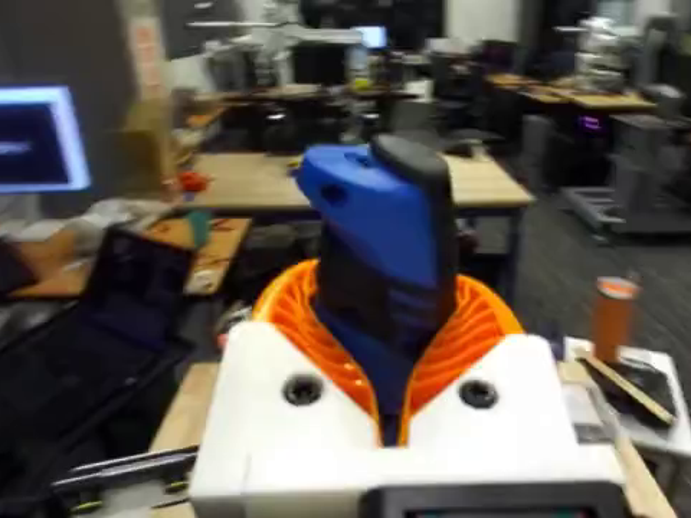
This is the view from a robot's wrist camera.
Query: Which of the spot at pixel x=154, y=307 or the spot at pixel x=485, y=100 is the shorter distance from the camera?
Result: The spot at pixel x=154, y=307
Query: How far away from the viewer does the spot at pixel x=421, y=64 sit?
Result: Approx. 7.00 m
Query: Which is the more distant of the spot at pixel x=140, y=380 and the spot at pixel x=59, y=197?
Result: The spot at pixel x=59, y=197
Query: how far away is the spot at pixel x=153, y=232 from the camera in this shot
Result: Approx. 1.99 m
Query: What is the distance between the camera and the spot at pixel x=560, y=366?
Result: Approx. 1.01 m
